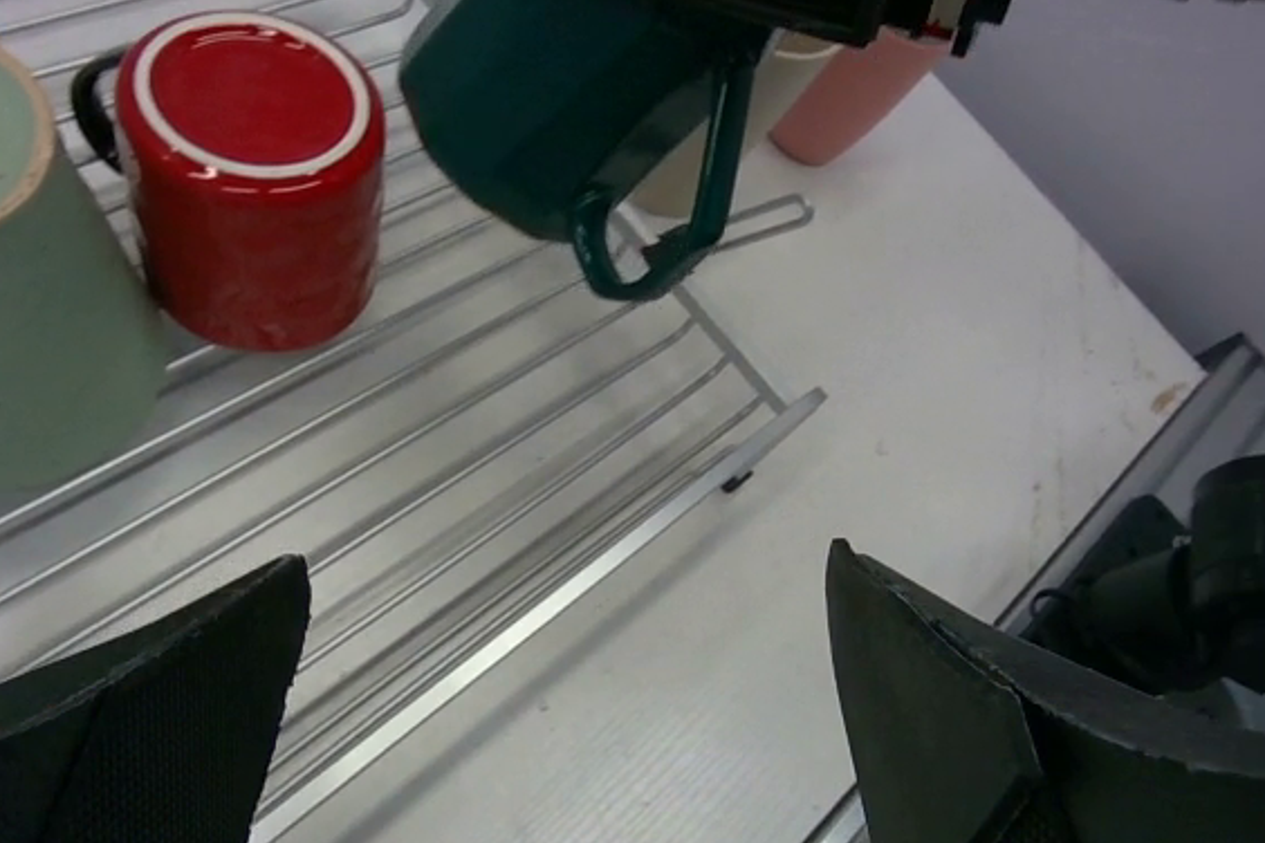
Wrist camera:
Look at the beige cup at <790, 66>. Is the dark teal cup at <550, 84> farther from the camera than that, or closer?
Closer.

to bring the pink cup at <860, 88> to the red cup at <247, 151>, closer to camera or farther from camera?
Closer.

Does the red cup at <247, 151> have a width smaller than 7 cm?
No.

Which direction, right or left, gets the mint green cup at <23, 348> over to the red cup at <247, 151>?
Right.

